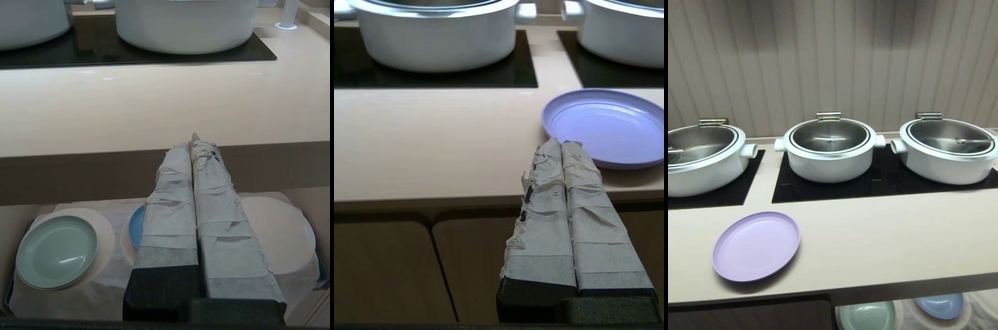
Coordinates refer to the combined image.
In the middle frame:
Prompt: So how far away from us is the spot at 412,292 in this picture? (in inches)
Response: 18.5 in

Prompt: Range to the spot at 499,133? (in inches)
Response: 17.4 in

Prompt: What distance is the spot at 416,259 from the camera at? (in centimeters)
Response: 41.4 cm

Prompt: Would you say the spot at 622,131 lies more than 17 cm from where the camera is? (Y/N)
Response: Y

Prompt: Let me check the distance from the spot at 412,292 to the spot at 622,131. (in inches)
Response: 15.6 in

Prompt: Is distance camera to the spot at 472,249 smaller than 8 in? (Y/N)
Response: N

